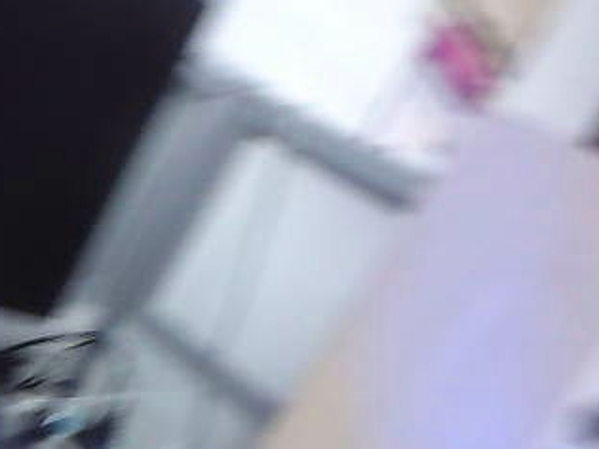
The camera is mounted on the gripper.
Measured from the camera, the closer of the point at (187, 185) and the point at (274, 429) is the point at (274, 429).
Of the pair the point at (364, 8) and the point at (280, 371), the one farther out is the point at (364, 8).
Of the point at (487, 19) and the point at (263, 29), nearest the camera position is the point at (263, 29).
